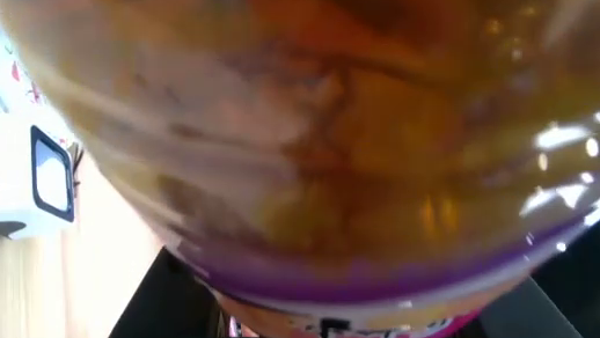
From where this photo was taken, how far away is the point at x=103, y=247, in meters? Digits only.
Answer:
0.731
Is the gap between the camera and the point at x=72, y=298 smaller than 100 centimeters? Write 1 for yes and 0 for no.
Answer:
1
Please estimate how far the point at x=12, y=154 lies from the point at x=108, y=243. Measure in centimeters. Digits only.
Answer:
45.3
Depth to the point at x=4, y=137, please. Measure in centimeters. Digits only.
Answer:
33.4
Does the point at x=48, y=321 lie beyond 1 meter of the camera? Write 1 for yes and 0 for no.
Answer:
0
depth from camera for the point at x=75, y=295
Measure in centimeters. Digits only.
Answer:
60.0
